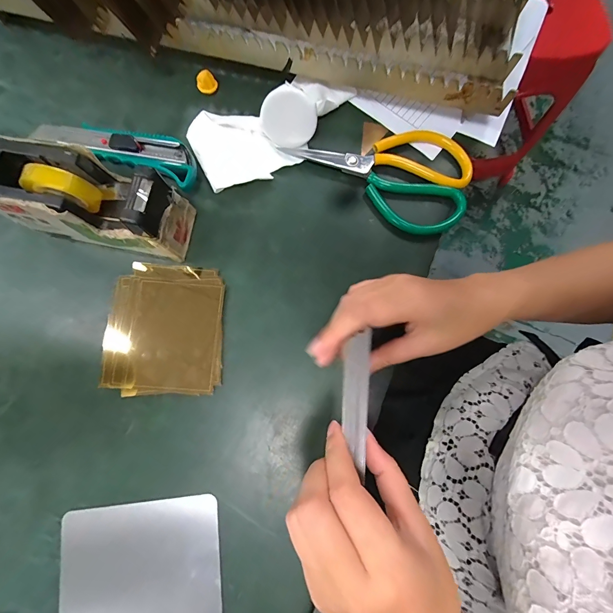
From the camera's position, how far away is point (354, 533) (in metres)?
0.162

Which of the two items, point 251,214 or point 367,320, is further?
point 251,214

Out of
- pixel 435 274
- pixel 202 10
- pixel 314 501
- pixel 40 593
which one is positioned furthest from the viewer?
pixel 435 274

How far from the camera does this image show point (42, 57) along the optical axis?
0.341 meters

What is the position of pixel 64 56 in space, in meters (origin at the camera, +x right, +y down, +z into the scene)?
(-0.262, -0.270, 0.344)

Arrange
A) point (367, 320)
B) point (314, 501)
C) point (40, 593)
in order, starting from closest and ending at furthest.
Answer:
point (314, 501)
point (367, 320)
point (40, 593)

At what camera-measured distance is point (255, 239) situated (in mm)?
308

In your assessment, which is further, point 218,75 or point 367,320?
point 218,75

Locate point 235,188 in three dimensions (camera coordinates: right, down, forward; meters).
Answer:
(-0.070, -0.116, 0.313)

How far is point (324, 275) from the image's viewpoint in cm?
30.6

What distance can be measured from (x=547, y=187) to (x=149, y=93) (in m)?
1.223

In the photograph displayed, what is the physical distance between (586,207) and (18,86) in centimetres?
143.2

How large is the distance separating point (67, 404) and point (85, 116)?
28.6 centimetres

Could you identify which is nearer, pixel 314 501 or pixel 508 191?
pixel 314 501

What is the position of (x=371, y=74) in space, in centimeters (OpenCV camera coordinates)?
(6.2, -22.0, 30.2)

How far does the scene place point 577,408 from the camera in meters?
0.219

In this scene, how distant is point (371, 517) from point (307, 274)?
7.92 inches

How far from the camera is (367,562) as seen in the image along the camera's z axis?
0.157m

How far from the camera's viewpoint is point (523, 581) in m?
0.210

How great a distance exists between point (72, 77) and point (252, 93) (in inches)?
7.63

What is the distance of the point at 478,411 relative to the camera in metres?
0.361

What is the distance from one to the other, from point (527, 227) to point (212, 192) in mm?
1062

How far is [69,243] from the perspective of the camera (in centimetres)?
30.4
